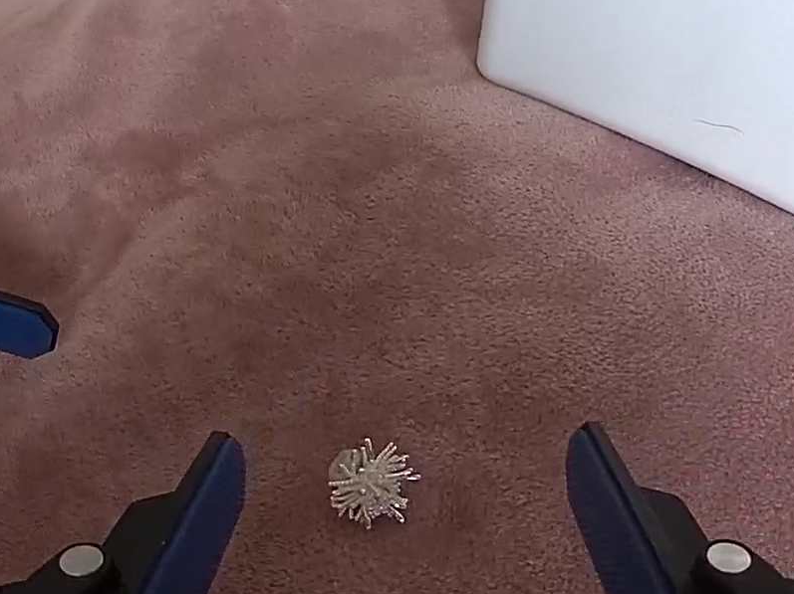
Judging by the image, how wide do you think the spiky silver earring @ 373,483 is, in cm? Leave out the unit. 1.9
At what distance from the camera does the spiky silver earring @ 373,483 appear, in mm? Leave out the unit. 134
